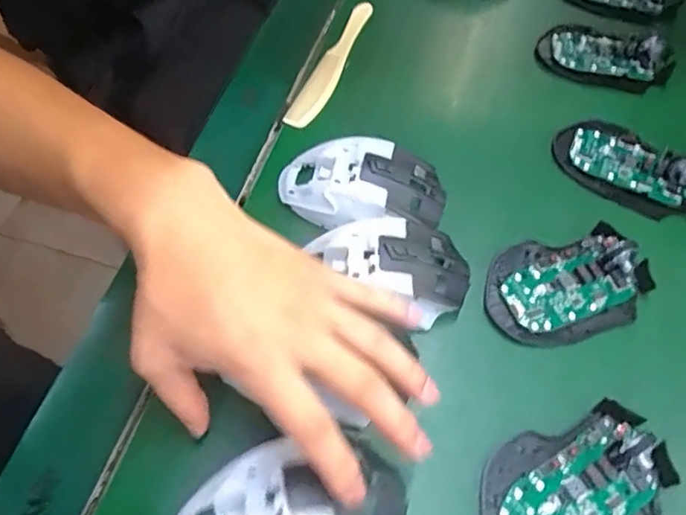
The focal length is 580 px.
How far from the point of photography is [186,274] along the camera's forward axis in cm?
26.8

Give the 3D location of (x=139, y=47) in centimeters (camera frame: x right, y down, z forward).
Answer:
(-22.9, -23.7, 65.1)

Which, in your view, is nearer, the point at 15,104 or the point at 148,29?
the point at 15,104

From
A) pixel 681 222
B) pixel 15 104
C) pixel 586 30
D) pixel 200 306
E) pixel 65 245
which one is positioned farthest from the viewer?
pixel 65 245

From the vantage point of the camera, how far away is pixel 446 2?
0.565 meters

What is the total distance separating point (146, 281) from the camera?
0.273m

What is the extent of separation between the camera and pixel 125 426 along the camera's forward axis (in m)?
0.331

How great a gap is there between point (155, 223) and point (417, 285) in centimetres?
16.4

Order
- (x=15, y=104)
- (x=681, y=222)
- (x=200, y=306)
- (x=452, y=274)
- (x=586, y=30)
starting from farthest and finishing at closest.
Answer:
(x=586, y=30) > (x=681, y=222) > (x=452, y=274) > (x=15, y=104) > (x=200, y=306)

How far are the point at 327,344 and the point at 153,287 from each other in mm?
85

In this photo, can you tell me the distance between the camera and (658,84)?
0.501 m

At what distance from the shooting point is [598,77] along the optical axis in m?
0.501

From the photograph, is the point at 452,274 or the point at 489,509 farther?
the point at 452,274

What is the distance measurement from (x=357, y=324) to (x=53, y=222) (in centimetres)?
116.1

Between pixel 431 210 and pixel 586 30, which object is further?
pixel 586 30

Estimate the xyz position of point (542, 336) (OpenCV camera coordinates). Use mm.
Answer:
(129, 51, 375)

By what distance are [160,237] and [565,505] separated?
0.840 ft

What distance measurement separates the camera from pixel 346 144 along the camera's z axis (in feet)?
1.337

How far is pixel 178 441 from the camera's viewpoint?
0.337 meters

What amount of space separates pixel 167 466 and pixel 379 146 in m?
0.242

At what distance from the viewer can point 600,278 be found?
1.281ft

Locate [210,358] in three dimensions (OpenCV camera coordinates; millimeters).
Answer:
(-61, 46, 271)

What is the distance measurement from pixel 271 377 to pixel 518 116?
38.9 centimetres
